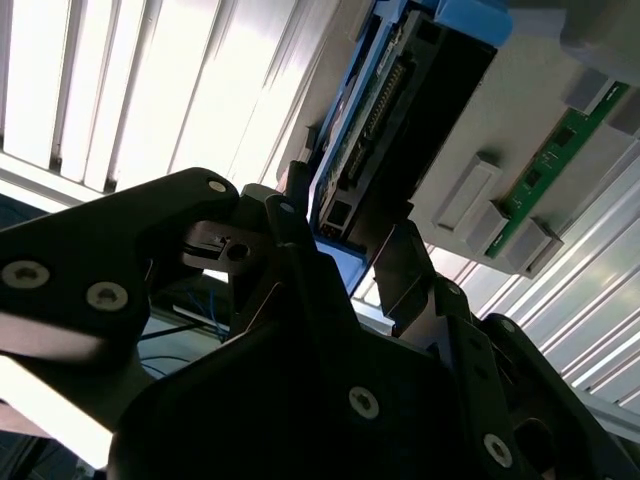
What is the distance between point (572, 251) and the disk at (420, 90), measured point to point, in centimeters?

About 27.0 cm

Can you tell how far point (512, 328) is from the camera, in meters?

About 0.118 m

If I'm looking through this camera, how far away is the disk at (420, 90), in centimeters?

About 10.2 cm

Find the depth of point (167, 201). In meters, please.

About 0.092 m

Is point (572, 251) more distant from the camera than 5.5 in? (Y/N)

Y

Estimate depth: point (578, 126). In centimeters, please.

About 23.4 cm

